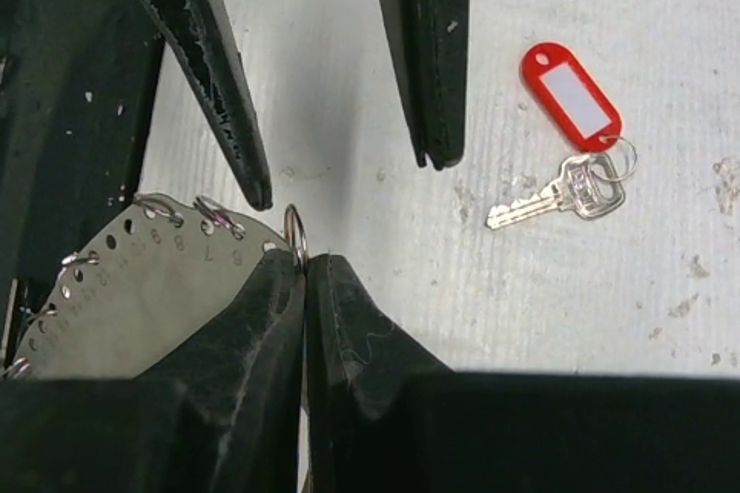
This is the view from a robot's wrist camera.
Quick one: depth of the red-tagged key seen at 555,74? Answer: In this image, the depth of the red-tagged key seen at 555,74 is roughly 26.2 cm.
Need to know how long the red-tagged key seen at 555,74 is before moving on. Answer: The physical length of the red-tagged key seen at 555,74 comes to roughly 4.9 cm.
